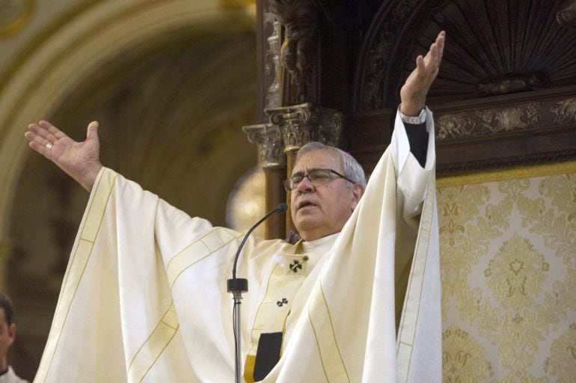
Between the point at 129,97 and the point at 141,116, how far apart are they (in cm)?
71

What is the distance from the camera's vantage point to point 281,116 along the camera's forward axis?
39.9 feet

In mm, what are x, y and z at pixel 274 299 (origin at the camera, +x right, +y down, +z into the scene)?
(-52, 427, 9133)

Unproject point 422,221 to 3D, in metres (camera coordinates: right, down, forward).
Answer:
(0.46, 0.10, 7.87)

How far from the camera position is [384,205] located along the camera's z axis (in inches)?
312

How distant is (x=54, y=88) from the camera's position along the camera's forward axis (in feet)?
64.1

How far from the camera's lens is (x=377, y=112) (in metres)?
12.1

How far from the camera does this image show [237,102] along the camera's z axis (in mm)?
23219

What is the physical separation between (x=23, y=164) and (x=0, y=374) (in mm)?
6613

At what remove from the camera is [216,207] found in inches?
965

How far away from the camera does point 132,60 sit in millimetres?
20000

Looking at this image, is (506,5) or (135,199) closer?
(135,199)

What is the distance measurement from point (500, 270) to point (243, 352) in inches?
103

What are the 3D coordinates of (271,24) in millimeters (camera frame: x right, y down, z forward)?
(-95, -947, 13102)

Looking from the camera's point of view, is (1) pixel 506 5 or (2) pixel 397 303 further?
(1) pixel 506 5

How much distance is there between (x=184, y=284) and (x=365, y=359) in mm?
1893

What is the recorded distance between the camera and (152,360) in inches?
353

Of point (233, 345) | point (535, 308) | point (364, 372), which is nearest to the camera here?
point (364, 372)

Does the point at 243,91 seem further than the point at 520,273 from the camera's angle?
Yes

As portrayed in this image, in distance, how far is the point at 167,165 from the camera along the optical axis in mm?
23109

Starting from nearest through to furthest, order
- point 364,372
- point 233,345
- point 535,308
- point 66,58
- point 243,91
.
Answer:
point 364,372 → point 233,345 → point 535,308 → point 66,58 → point 243,91

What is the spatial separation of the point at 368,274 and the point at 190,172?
1581cm

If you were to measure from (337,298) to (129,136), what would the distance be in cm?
1418
